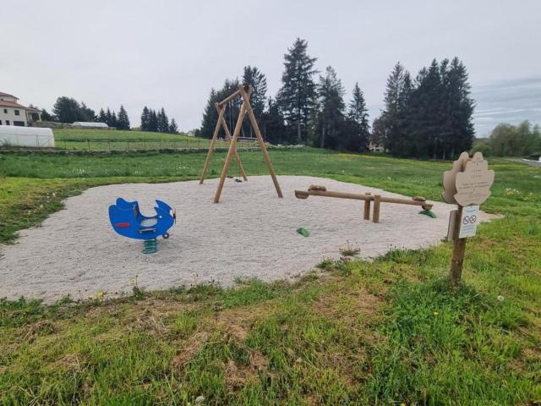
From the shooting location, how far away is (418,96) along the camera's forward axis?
148 ft

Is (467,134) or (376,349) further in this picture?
(467,134)

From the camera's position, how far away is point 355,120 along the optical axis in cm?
5103

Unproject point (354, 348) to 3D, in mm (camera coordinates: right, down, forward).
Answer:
(578, 1001, 2025)

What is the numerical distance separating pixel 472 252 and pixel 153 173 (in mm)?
11016

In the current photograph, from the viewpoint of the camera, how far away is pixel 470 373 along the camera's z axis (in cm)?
181

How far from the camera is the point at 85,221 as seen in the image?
5387 millimetres

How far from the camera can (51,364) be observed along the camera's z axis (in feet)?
6.01

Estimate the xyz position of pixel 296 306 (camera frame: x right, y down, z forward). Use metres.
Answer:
(0.22, 0.88, 2.50)

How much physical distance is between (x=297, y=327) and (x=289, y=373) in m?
0.42

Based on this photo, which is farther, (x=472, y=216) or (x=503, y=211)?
(x=503, y=211)

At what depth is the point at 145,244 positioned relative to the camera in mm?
4062

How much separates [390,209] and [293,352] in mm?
5503

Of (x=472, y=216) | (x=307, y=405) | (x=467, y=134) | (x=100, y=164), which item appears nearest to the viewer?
(x=307, y=405)

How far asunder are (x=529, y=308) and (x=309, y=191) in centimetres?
374

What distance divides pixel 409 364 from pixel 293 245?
2519 millimetres

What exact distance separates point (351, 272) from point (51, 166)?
15.2 meters

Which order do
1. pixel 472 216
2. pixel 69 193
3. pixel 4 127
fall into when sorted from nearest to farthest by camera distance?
pixel 472 216 → pixel 69 193 → pixel 4 127

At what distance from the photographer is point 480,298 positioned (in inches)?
101

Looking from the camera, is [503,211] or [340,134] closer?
[503,211]

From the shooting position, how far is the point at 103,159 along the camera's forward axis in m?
18.2

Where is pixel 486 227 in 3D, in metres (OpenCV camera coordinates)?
(3.72, 0.41, 5.07)

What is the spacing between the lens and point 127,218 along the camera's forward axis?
12.8 ft
